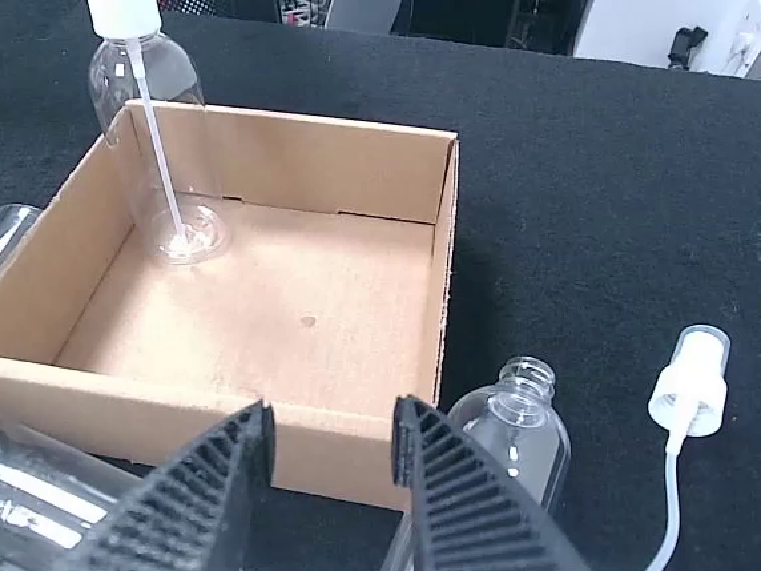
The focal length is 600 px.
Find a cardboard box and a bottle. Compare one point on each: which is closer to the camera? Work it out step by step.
Cardboard box: pixel (115, 352), depth ~ 25.5 cm
Bottle: pixel (156, 63), depth ~ 22.3 cm
Compare the depths: 22.3 < 25.5
Answer: bottle
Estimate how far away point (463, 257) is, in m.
0.285
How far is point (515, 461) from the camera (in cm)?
18.6
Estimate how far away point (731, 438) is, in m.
0.225
